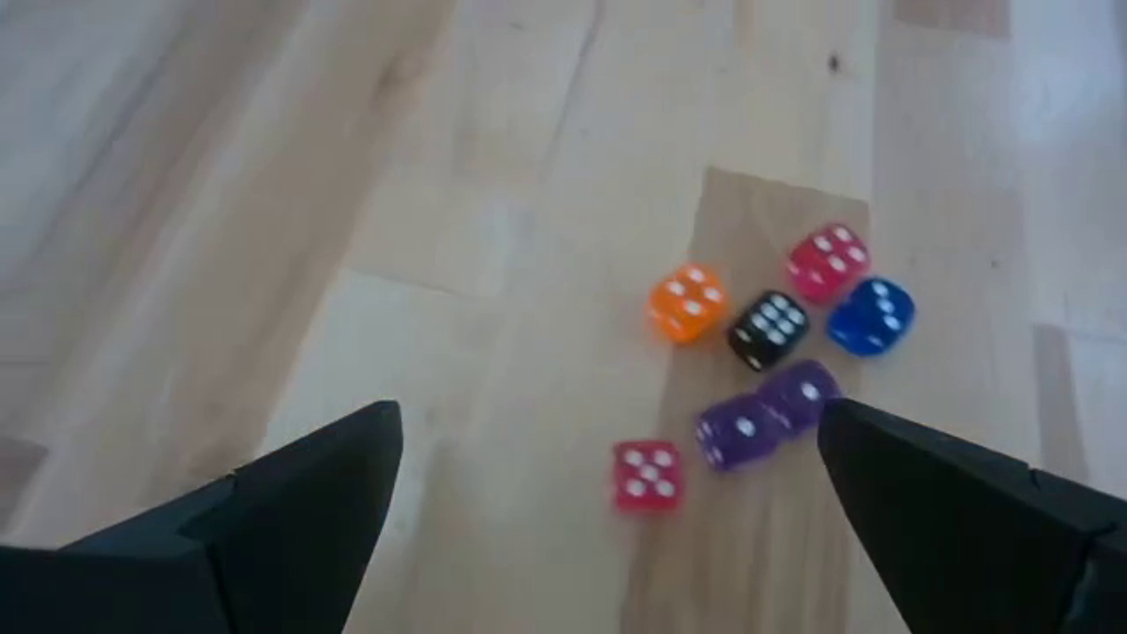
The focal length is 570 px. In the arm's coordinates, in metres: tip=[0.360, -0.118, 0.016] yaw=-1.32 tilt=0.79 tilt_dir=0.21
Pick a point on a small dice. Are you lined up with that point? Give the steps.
Small dice: pixel (772, 391)
Going straight down, the gripper lands at: (609, 446)
Error right in the picture ≈ 0.036 m
Error up in the picture ≈ 0.010 m
Picture right, in the arm's axes = (cos(yaw), sin(yaw)) = (cos(-1.32), sin(-1.32)) = (0.248, -0.969)
Picture up, in the arm's axes = (-sin(yaw), cos(yaw)) = (0.969, 0.248)
Move = error right * picture right + error up * picture up = 0.036 * (0.248, -0.969) + 0.010 * (0.969, 0.248) = (0.019, -0.032) m
Target = tip + move = (0.360, -0.118) + (0.019, -0.032) = (0.379, -0.150) m
Length of the move = sqrt(0.019^2 + (-0.032)^2) = 0.037 m
Lined up (within 0.02 m)? 0.037 >= 0.02, so no
